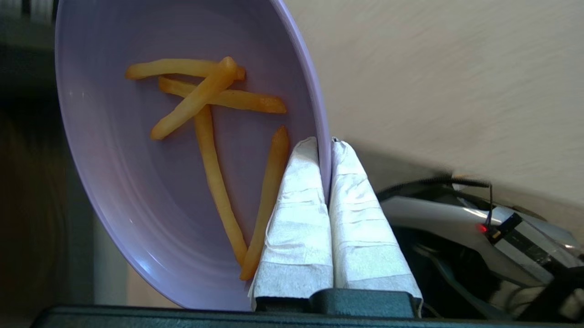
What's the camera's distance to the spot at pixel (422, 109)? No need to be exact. Looks like 24cm.
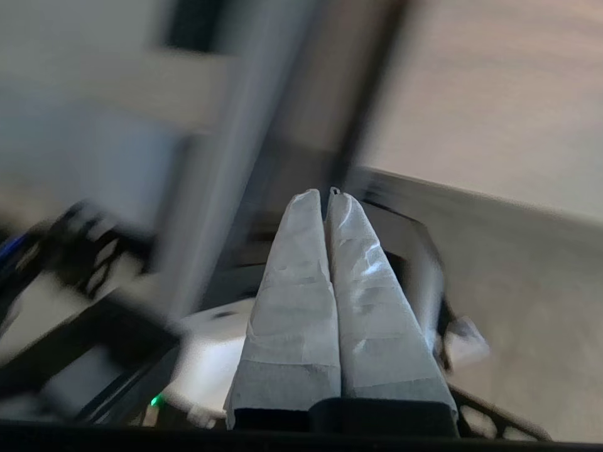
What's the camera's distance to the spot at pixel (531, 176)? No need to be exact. Looks like 42cm.
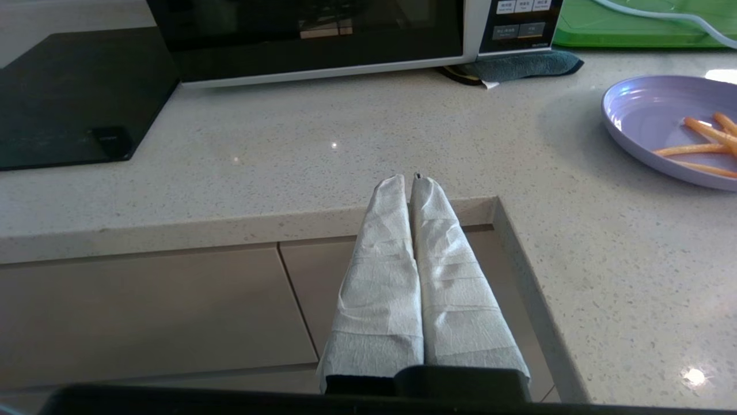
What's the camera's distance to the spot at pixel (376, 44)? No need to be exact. Looks like 46cm.
